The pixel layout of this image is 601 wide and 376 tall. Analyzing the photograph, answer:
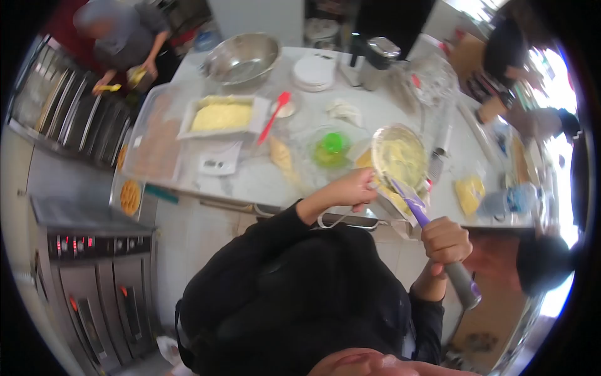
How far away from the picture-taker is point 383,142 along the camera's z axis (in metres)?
0.399

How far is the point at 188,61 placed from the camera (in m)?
0.609

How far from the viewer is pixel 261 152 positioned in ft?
1.718

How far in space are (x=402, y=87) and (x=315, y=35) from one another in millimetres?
1313

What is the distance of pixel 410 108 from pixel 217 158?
65.7cm

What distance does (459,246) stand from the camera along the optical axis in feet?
0.500

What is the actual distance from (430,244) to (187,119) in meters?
0.600

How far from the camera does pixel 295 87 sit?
57.0 centimetres

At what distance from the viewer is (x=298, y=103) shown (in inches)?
21.39

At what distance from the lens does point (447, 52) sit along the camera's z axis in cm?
167.6

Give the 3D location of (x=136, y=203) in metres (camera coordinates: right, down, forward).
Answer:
(-0.896, 0.118, 0.826)

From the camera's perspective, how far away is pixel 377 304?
0.208 metres

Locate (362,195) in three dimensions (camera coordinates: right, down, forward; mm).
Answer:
(114, 21, 305)

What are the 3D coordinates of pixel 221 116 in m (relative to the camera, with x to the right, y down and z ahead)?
(-0.193, -0.177, 0.468)

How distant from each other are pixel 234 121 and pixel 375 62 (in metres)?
0.442

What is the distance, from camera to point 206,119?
46.1 cm
